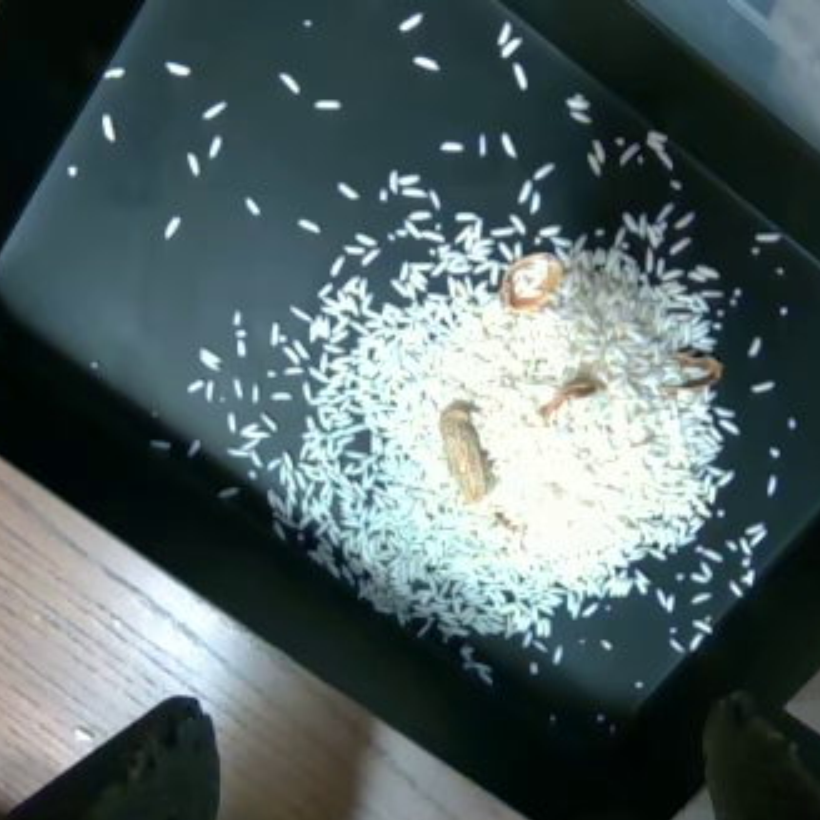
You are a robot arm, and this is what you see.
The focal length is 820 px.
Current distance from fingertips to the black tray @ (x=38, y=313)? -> 21.2 centimetres
